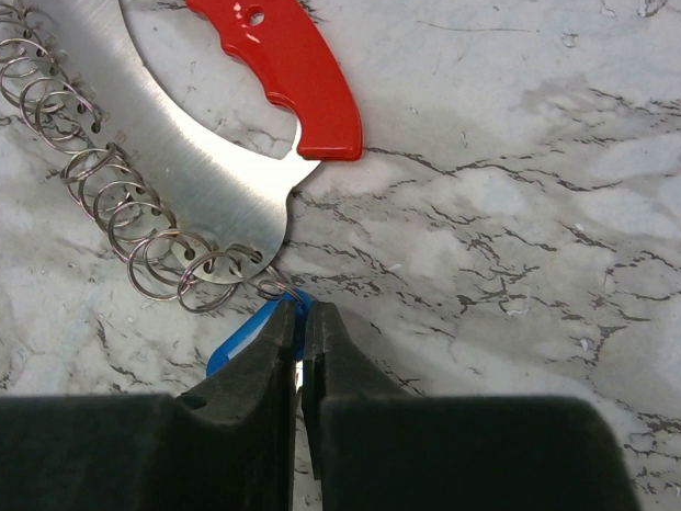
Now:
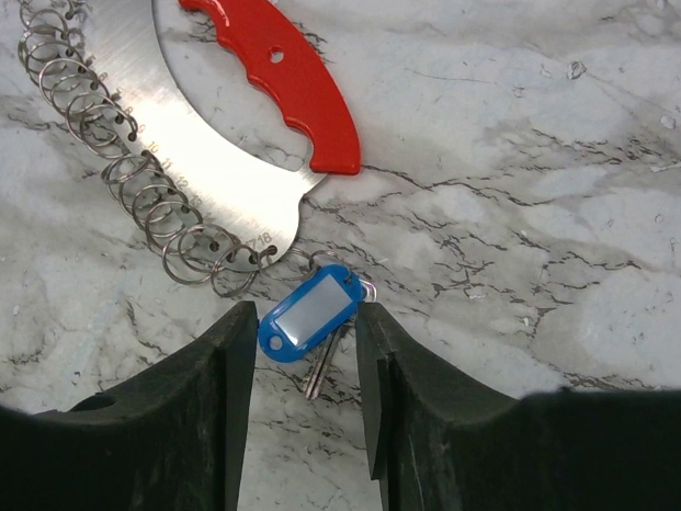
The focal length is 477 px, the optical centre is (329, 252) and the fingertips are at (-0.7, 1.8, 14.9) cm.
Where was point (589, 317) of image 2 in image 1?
[674, 339]
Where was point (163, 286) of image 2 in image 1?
[136, 302]
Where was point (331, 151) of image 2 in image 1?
[325, 133]
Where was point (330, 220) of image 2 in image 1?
[327, 218]
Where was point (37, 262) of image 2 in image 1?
[2, 276]
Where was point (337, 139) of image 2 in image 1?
[332, 117]
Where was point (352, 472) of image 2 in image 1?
out of view
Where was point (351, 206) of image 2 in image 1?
[353, 200]
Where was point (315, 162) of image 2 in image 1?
[304, 147]
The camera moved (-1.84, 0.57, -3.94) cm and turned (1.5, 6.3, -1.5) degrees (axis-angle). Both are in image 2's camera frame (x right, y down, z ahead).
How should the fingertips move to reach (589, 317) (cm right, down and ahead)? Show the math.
Same point in image 1: (674, 339)
Lens distortion: small
Corrected for the turn = (674, 339) rotated by (-1.5, -6.3, 1.5) degrees = (599, 353)
Parallax in y = 353 − 317 = 36 px
Pixels from centre = 353 − 252 = 101 px
Depth = (focal length × move down − pixels from centre × move ahead) / parallax = (477 × 0.57 − 101 × (-3.94)) / 36 = (271.89 − (-397.94)) / 36 = 669.83 / 36 = 18.6 cm
Right of the camera = (x − centre x) × depth / focal length = (589 − 329) × 18.6 / 477 = 10.1 cm
Down from the camera = (y − centre y) × depth / focal length = (317 − 252) × 18.6 / 477 = 2.5 cm
From the fingertips = (right, down, depth) − fingertips = (10.1, 2.5, 18.6) − (-0.7, 1.8, 14.9) = (10.8, 0.7, 3.7) cm
Between the fingers? no
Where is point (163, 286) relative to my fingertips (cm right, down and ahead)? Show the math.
Same point in image 1: (136, 302)
Lens distortion: small
Corrected for the turn = (136, 302) rotated by (-1.5, -6.3, 1.5) degrees = (70, 312)
Parallax in x = 70 − 163 = -93 px
Pixels from centre = 70 − 329 = -259 px
Depth = (focal length × move right − pixels from centre × move ahead) / parallax = (477 × (-1.84) − (-259) × (-3.94)) / (-93) = (-877.68 − 1020.46) / (-93) = -1898.14 / (-93) = 20.4 cm
Right of the camera = (x − centre x) × depth / focal length = (163 − 329) × 20.4 / 477 = -7.1 cm
Down from the camera = (y − centre y) × depth / focal length = (286 − 252) × 20.4 / 477 = 1.5 cm
From the fingertips = (right, down, depth) − fingertips = (-7.1, 1.5, 20.4) − (-0.7, 1.8, 14.9) = (-6.4, -0.3, 5.5) cm
Between the fingers? no
